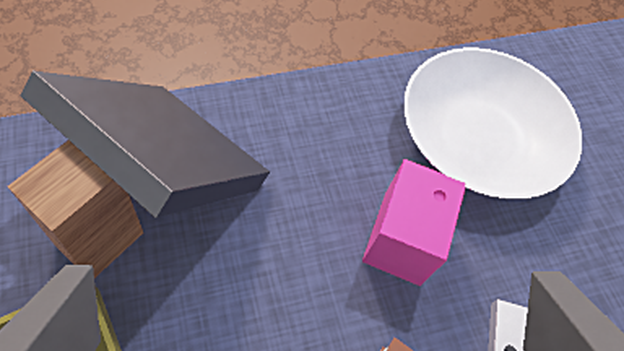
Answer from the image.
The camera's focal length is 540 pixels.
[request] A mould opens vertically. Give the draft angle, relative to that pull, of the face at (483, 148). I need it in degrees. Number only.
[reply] 90
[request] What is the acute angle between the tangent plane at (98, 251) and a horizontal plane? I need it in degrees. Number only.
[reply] 90
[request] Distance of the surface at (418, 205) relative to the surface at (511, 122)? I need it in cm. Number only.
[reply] 18.5
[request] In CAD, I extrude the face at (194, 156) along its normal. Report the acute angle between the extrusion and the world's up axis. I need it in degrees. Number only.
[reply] 49
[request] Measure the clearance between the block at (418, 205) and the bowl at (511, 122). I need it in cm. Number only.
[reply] 1.5
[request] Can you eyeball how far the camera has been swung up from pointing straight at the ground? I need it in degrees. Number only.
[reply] 28
